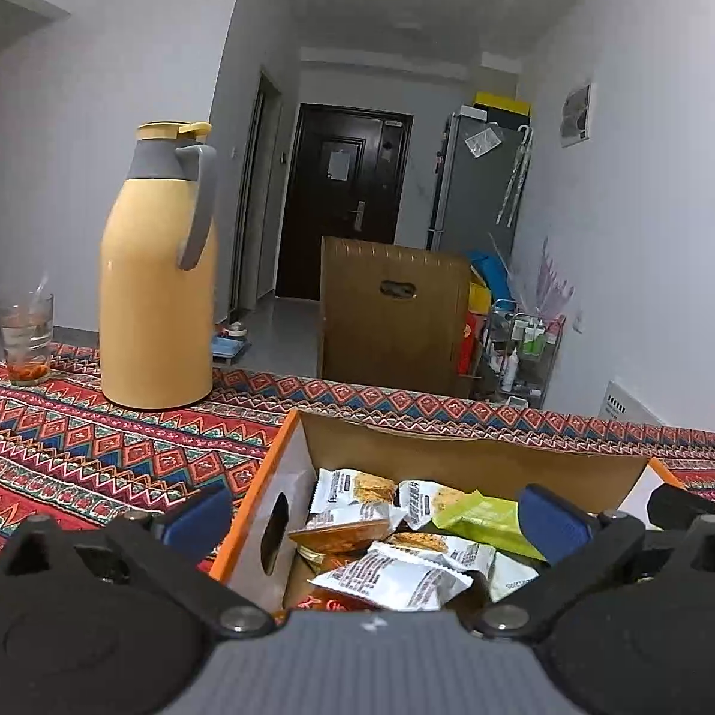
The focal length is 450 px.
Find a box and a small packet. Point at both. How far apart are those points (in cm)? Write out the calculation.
Box: pixel (255, 558), depth ~ 21.6 cm
Small packet: pixel (338, 487), depth ~ 33.0 cm
Difference in the image plane ~ 3.7 cm
Depth difference = 33.0 - 21.6 = 11.4 cm
Straight-line distance = sqrt(difference in the image plane**2 + depth difference**2) = sqrt(3.7**2 + 11.4**2) = 12.0 cm
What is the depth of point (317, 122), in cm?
407.8
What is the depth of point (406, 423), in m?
0.514
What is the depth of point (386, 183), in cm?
433.5
